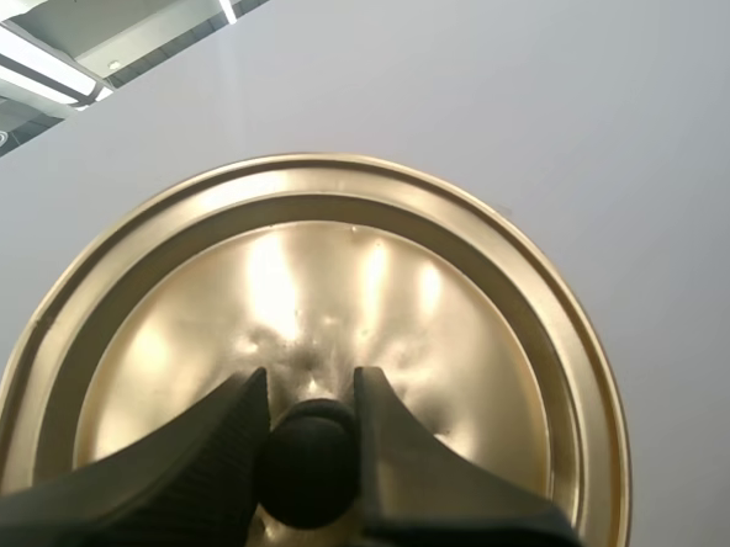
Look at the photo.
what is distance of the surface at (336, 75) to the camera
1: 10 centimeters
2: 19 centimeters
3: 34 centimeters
3
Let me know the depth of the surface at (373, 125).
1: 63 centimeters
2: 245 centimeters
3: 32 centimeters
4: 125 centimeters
3
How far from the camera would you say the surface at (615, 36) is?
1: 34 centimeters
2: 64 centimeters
1
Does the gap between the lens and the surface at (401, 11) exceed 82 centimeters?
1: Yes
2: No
2
